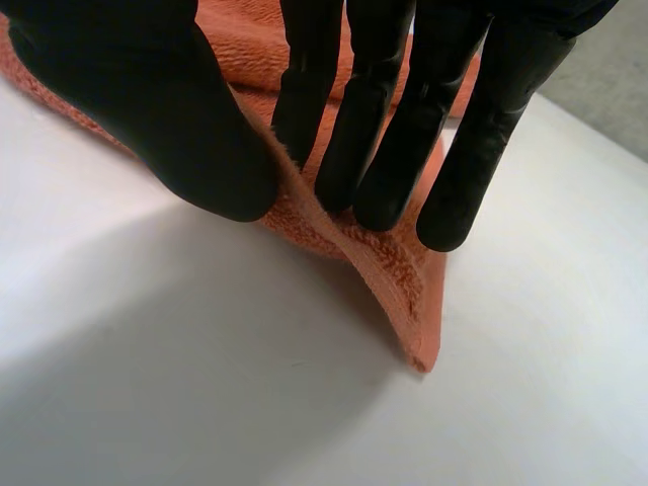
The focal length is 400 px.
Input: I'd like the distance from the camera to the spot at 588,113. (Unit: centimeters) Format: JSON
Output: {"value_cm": 55.2}
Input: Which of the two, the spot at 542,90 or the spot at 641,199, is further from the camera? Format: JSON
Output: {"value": "spot at 542,90"}
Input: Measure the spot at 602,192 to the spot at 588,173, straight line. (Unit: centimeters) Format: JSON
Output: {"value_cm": 3.0}
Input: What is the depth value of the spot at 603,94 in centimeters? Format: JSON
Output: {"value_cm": 53.5}
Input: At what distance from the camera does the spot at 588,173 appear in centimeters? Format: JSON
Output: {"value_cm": 44.5}
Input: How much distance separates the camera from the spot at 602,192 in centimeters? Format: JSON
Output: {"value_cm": 42.8}
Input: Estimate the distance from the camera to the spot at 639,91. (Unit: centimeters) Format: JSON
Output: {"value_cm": 51.2}
